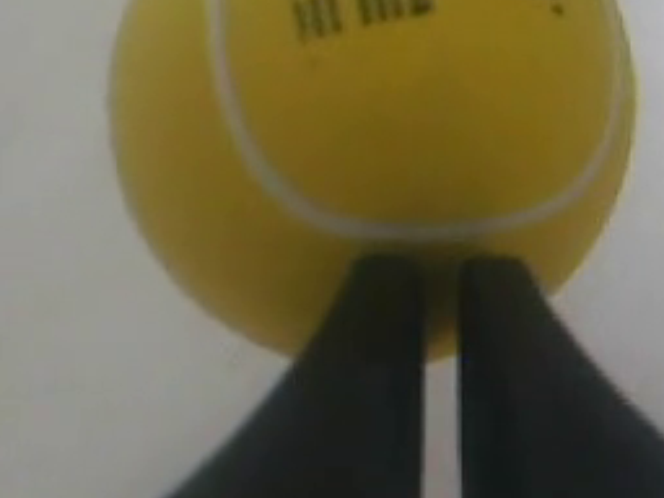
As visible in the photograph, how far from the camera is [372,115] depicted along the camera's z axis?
0.392ft

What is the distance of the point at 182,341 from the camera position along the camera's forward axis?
0.31 meters

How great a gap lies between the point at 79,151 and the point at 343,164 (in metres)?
0.26

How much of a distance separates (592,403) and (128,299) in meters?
0.25

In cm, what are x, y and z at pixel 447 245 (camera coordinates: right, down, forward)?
(1.1, 0.0, 12.3)

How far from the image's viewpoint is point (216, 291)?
129 mm

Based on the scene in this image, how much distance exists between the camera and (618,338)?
0.29 m

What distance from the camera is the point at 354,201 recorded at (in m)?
0.12

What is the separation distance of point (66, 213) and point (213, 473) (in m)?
0.28

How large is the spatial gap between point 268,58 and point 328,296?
24mm

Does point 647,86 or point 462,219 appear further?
point 647,86

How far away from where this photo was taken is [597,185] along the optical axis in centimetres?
12.8

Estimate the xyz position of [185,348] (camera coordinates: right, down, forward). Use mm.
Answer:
(-34, 23, 309)

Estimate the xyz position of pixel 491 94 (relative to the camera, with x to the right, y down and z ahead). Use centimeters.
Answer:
(1.5, -1.5, 12.1)

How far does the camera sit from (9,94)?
40.2 centimetres

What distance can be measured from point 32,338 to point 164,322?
0.03 meters

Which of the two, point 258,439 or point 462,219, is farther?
point 462,219

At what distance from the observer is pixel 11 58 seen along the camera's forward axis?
1.369 ft

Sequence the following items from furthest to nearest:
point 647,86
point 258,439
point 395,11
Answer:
point 647,86 → point 395,11 → point 258,439

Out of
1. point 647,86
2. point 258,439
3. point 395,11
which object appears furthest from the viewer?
point 647,86

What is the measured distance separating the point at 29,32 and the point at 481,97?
33.3cm

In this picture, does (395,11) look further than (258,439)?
Yes

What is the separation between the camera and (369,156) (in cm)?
12.0
